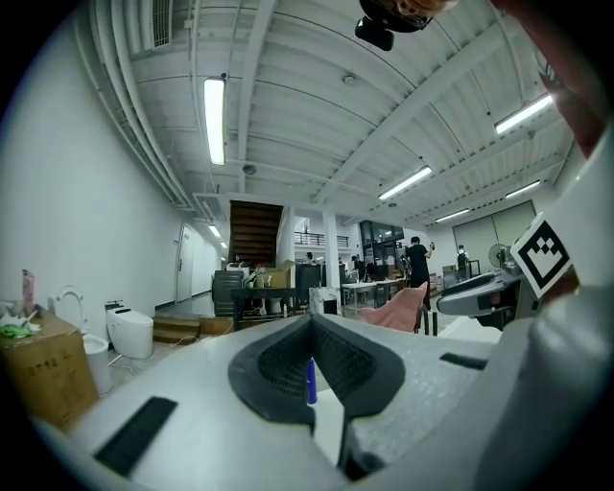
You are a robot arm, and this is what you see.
For this image, is the camera closer to the surface at (280, 110) or not, when compared with the surface at (392, 198)? Reply YES or NO.
Answer: YES
For this image, is the camera closer to the surface at (410, 159) or not, when compared with the surface at (371, 243)? Reply YES or NO.
Answer: YES
For this image, is the camera closer to the surface at (177, 287) or not, when compared with the surface at (436, 288)? Reply YES or NO.
Answer: YES
